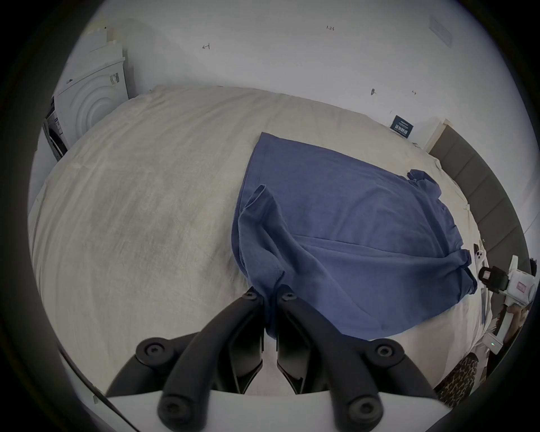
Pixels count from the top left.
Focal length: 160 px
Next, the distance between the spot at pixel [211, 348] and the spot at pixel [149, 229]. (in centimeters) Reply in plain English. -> In the real scene, the spot at pixel [211, 348] and the spot at pixel [149, 229] are separated by 19.1 centimeters, point to point.
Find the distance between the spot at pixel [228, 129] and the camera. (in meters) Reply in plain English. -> From the viewpoint of this photo, the spot at pixel [228, 129] is 0.323 meters away.
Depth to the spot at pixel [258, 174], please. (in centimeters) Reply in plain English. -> The spot at pixel [258, 174] has a depth from the camera of 24.8 centimeters.
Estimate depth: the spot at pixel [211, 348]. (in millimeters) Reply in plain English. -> Relative to the camera, the spot at pixel [211, 348] sits at a depth of 45 millimeters.
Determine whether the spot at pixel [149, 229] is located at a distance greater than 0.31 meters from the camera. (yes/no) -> no
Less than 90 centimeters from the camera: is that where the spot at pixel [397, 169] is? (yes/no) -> yes
